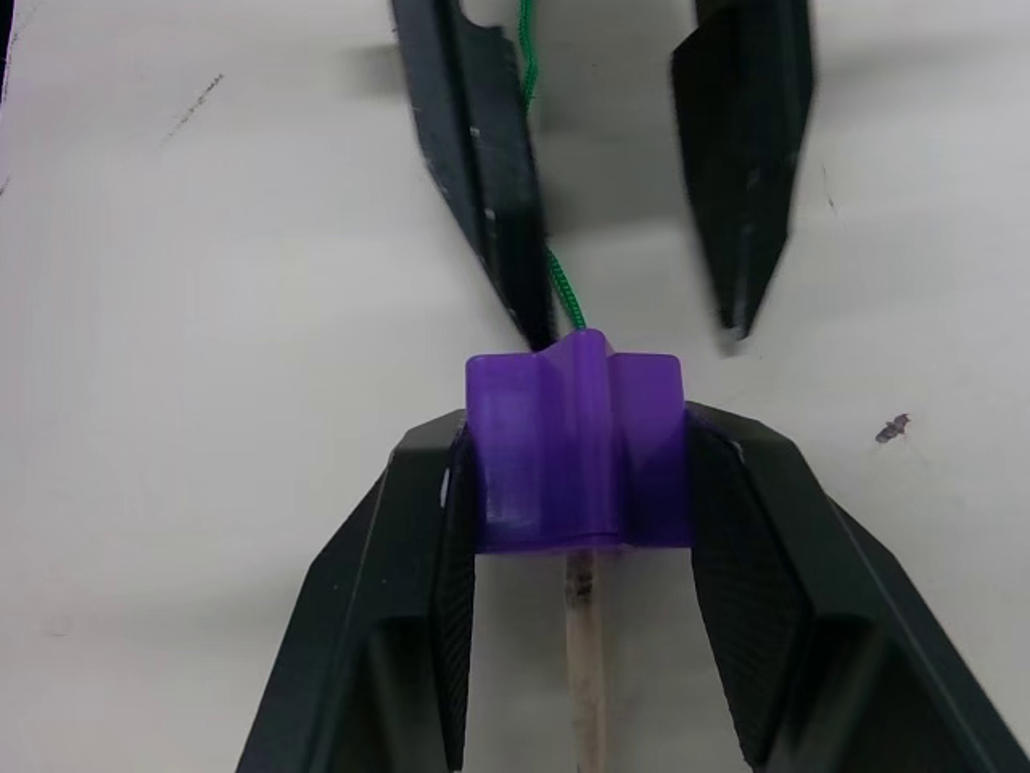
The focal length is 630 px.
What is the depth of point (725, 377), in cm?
11.4
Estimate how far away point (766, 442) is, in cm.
7.6
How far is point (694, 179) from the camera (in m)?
0.112
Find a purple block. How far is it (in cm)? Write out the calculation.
Pixel: (576, 425)
Opposite edges: (572, 334), (581, 546)
Size in the image = sqrt((581 - 572)**2 + (546 - 334)**2) = 212 px
True size ~ 2.8 cm
Depth = focal length * true size / size in the image = 630 * 2.8 / 212 = 8.3 cm
